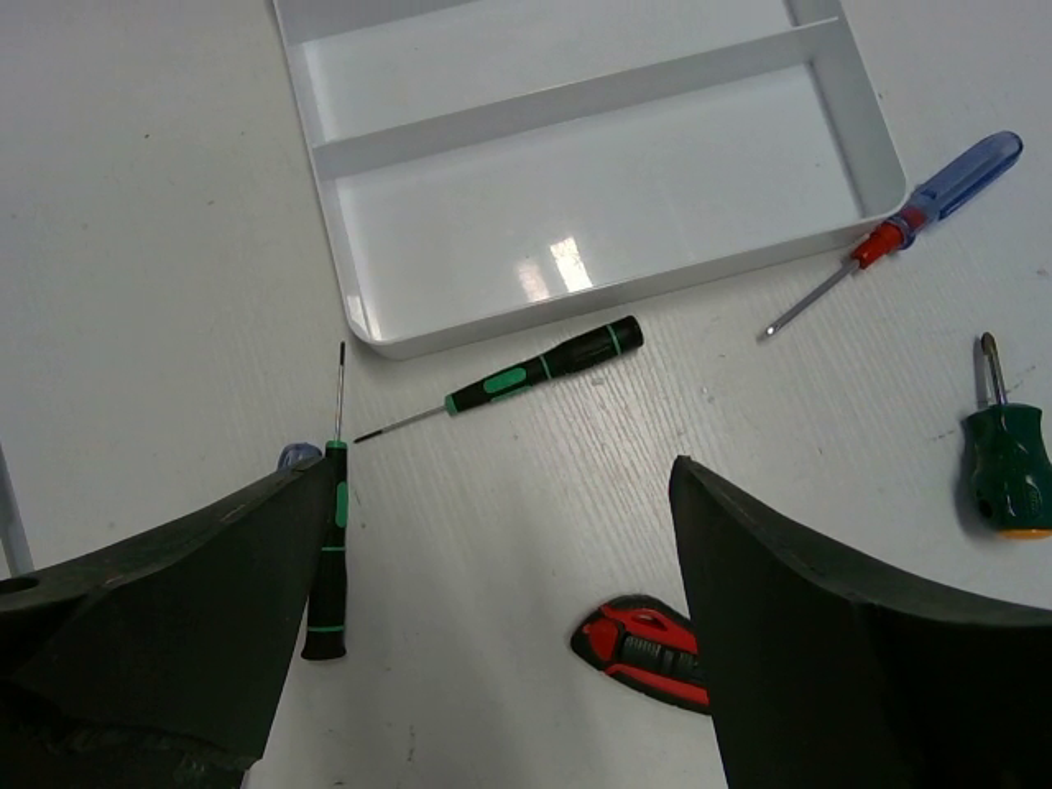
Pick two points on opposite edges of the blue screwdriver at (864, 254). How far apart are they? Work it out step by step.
Physical size ~ 16.3 cm
Edge pixels: (761, 334), (1018, 137)
Apparent size = sqrt((1018 - 761)**2 + (334 - 137)**2) = 324 px
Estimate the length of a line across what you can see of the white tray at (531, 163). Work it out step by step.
Physical size ~ 27.3 cm
Edge pixels: (318, 184), (860, 57)
Apparent size = sqrt((860 - 318)**2 + (184 - 57)**2) = 557 px
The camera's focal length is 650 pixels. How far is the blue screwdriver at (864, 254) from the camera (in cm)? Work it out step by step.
Depth = focal length * physical size / apparent size = 650 * 16.3 / 324 = 32.7 cm
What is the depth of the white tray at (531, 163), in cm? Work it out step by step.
Depth = focal length * physical size / apparent size = 650 * 27.3 / 557 = 31.9 cm
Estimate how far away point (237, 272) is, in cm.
32.6
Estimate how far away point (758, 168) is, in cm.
33.0
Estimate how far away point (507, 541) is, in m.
0.31
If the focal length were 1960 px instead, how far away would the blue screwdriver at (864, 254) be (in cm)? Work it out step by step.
Depth = focal length * physical size / apparent size = 1960 * 16.3 / 324 = 98.6 cm
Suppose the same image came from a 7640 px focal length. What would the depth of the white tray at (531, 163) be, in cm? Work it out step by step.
Depth = focal length * physical size / apparent size = 7640 * 27.3 / 557 = 374.5 cm
